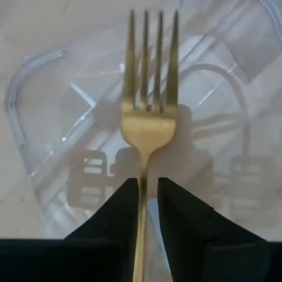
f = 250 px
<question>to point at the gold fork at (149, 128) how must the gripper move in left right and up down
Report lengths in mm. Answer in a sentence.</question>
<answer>Shift 2 mm right and 22 mm up.</answer>
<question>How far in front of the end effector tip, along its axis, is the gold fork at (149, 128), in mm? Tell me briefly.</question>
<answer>The gold fork at (149, 128): 15 mm.</answer>
